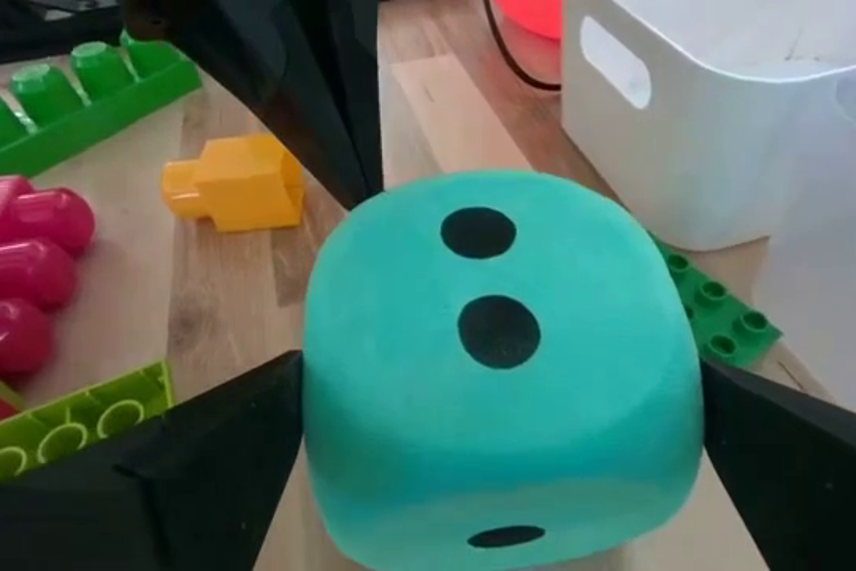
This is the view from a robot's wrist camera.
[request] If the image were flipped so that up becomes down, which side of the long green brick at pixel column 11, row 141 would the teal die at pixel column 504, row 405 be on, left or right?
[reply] Right
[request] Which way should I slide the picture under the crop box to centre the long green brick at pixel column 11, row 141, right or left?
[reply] Right
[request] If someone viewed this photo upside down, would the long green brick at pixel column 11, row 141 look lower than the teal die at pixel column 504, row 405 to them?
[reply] Yes
